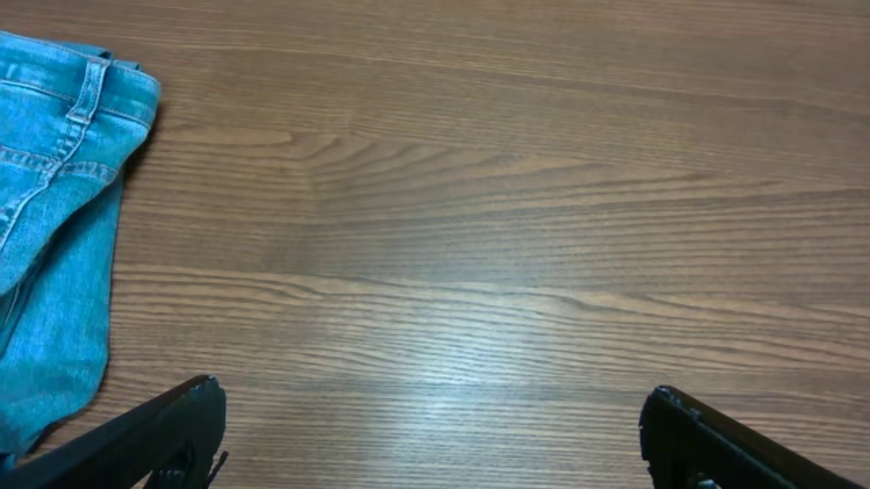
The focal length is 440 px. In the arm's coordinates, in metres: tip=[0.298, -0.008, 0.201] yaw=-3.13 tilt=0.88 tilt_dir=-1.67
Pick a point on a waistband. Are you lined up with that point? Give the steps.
Waistband: pixel (44, 65)
Where the gripper would land if lowered vertically: (390, 426)
Offset right in the picture ~ -0.246 m
Offset up in the picture ~ 0.220 m
Picture right, in the arm's axes = (cos(yaw), sin(yaw)) = (cos(-3.13), sin(-3.13)) = (-1.000, -0.012)
Picture up, in the arm's axes = (-sin(yaw), cos(yaw)) = (0.012, -1.000)
Move = offset right * picture right + offset up * picture up = -0.246 * (-1.000, -0.012) + 0.220 * (0.012, -1.000) = (0.249, -0.217) m
New position = tip + move = (0.298, -0.008) + (0.249, -0.217) = (0.547, -0.225) m
Length of the move = sqrt(0.249**2 + (-0.217)**2) = 0.330 m
Lined up (within 0.02 m)? 0.330 >= 0.02, so no
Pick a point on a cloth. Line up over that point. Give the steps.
Cloth: pixel (79, 95)
Where the gripper would land if lowered vertically: (390, 426)
Offset right in the picture ~ -0.226 m
Offset up in the picture ~ 0.206 m
Picture right, in the arm's axes = (cos(yaw), sin(yaw)) = (cos(-3.13), sin(-3.13)) = (-1.000, -0.012)
Picture up, in the arm's axes = (-sin(yaw), cos(yaw)) = (0.012, -1.000)
Move = offset right * picture right + offset up * picture up = -0.226 * (-1.000, -0.012) + 0.206 * (0.012, -1.000) = (0.228, -0.203) m
New position = tip + move = (0.298, -0.008) + (0.228, -0.203) = (0.526, -0.211) m
Length of the move = sqrt(0.228**2 + (-0.203)**2) = 0.305 m
Lined up before moving (within 0.02 m)? 0.305 >= 0.02, so no
